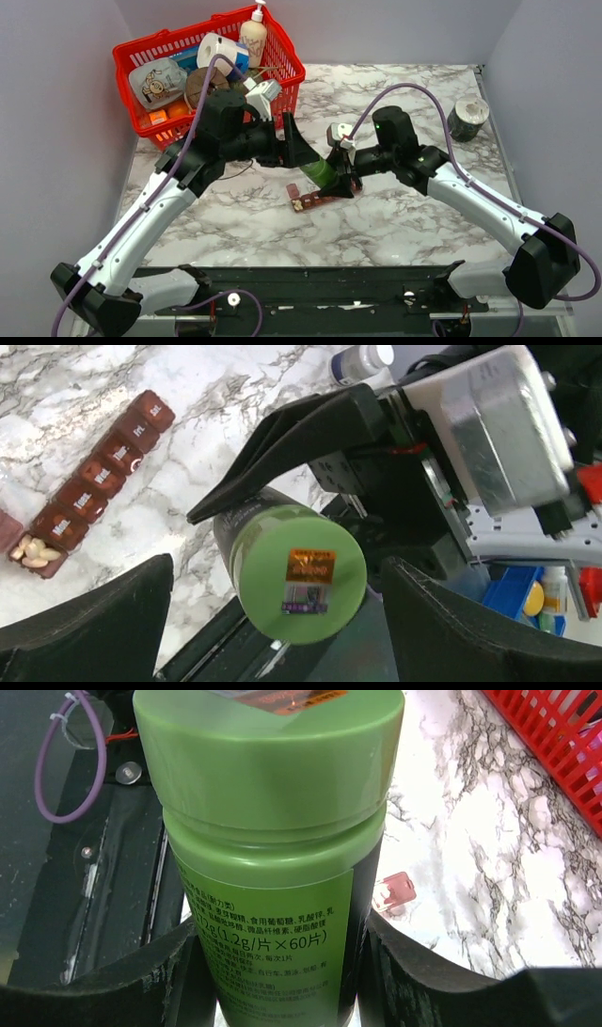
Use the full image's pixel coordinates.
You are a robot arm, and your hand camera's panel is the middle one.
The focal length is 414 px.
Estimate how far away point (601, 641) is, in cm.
132.0
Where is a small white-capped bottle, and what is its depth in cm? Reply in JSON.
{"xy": [360, 358], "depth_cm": 57.8}
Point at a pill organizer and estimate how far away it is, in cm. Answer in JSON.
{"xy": [101, 479], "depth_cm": 37.3}
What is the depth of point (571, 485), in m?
0.121
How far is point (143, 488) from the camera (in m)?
0.422
